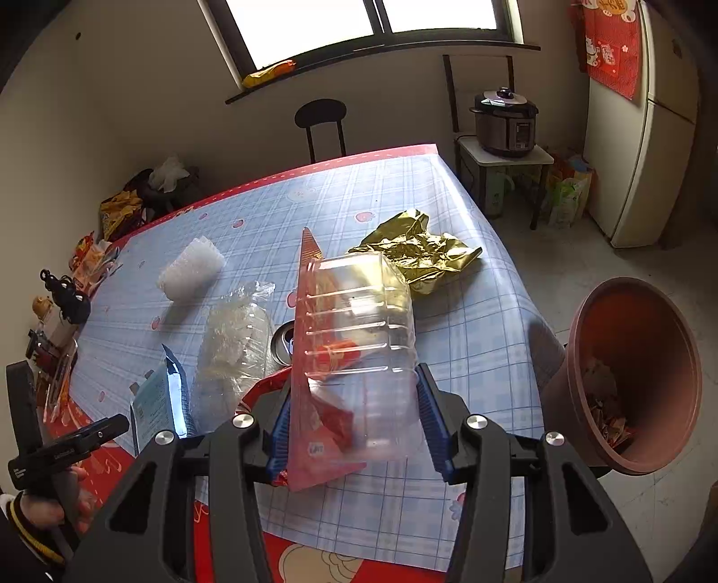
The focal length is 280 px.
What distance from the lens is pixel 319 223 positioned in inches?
16.52

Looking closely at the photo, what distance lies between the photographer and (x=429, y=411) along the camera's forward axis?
88 mm

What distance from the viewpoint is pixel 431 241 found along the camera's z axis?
0.975 feet

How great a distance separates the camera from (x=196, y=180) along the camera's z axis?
1265 millimetres

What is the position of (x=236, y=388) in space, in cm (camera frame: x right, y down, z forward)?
(-11.9, 8.9, 24.4)

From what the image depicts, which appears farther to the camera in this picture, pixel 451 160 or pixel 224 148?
pixel 451 160

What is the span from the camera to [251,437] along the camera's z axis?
0.230 ft

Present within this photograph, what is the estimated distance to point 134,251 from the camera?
2.175 feet

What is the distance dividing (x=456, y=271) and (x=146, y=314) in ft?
1.80

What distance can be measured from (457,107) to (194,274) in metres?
1.37

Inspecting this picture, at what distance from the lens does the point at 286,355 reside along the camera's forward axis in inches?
10.09

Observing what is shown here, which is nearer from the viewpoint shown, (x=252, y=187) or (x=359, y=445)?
(x=359, y=445)

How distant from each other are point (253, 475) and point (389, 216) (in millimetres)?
372

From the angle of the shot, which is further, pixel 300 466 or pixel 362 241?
pixel 362 241

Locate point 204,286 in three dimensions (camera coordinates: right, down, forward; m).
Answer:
(-0.258, -0.020, 0.416)

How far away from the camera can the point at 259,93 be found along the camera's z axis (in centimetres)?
98.6

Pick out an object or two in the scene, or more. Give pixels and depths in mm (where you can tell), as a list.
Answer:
- fridge (651,135)
- black stool (320,113): 965 mm
- rice cooker (505,121): 790 mm
- gold foil wrapper (418,251): 302 mm
- brown trash bin (637,372)

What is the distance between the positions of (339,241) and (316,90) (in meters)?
1.11
